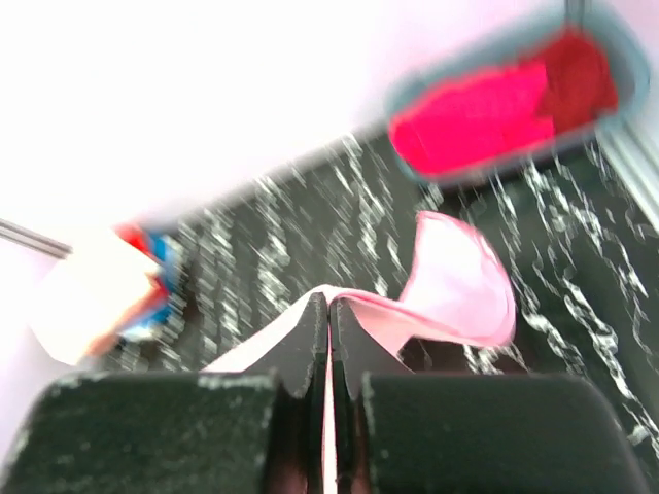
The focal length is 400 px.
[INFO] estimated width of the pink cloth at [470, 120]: 235 millimetres.
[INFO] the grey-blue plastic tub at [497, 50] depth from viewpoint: 683 millimetres.
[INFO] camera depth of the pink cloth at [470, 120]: 637 millimetres.
